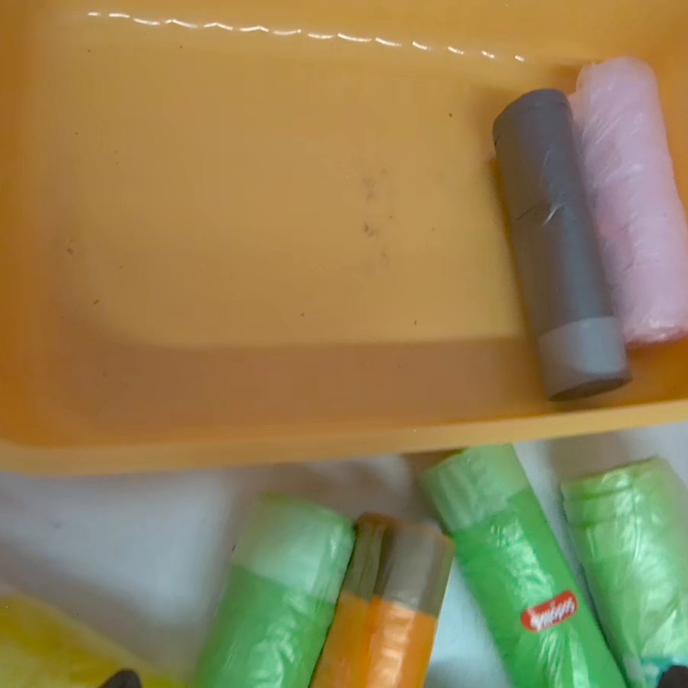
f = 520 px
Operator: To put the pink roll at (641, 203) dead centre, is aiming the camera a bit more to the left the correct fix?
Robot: no
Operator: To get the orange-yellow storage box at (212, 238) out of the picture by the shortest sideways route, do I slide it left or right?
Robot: left
